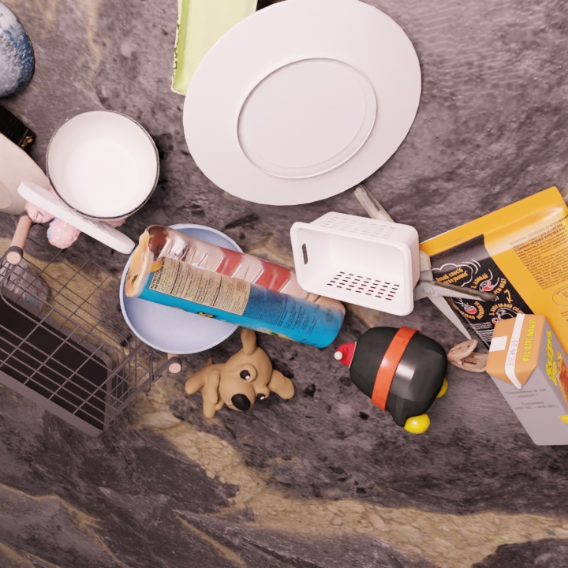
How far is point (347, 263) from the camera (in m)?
0.69
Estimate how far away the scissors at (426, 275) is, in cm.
73.6
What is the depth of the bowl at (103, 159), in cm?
76.5
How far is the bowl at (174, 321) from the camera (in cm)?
82.9
